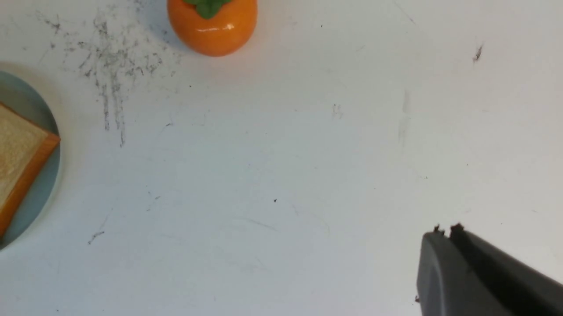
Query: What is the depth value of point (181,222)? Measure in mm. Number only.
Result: 368
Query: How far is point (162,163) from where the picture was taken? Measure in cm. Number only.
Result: 38.1
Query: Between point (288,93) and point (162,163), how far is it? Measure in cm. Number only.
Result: 14.0
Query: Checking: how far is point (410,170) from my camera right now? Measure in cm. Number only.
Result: 37.9
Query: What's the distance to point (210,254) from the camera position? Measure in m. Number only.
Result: 0.362
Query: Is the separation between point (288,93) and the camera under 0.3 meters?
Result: No
